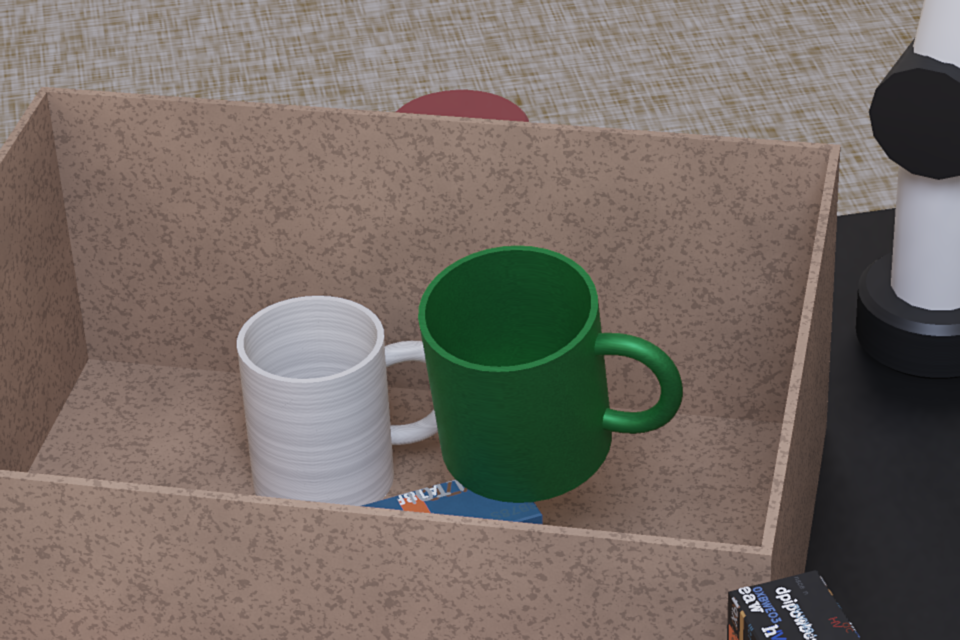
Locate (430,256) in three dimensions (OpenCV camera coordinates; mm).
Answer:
(-25, -32, 1316)

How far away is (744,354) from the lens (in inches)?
51.67

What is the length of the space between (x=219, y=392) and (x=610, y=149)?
261mm

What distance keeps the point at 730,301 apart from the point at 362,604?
320 mm

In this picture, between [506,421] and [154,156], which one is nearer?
[506,421]

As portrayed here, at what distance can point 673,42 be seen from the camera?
3.505m

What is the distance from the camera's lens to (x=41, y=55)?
11.622 feet

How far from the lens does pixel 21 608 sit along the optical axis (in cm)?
109.7

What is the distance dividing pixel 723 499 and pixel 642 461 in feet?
0.163

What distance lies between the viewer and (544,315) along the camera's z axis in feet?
3.900

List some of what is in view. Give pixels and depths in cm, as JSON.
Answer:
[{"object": "mug", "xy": [539, 402], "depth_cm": 112.5}]

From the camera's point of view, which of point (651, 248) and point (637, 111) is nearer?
point (651, 248)

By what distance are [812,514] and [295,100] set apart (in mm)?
2219

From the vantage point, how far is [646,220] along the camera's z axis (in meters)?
1.277

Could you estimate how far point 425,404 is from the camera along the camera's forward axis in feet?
4.454

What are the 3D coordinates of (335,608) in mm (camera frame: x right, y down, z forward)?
(-59, 118, 1060)

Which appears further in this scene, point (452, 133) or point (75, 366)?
point (75, 366)

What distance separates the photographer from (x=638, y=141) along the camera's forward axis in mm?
1251
